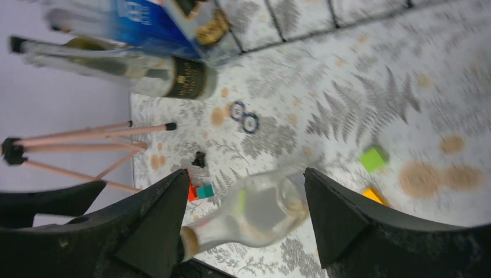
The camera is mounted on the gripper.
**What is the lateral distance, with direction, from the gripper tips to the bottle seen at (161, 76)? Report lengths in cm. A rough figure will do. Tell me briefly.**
Approximately 15 cm left.

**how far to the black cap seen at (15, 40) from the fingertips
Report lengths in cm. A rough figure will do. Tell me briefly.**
The gap is 41 cm.

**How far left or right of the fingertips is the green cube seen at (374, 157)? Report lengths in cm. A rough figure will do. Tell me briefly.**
From here, 16 cm right.

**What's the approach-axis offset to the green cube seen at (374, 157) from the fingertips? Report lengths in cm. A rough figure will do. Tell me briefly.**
Approximately 11 cm.

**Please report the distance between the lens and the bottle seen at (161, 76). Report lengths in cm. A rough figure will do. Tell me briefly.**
That's 42 cm.

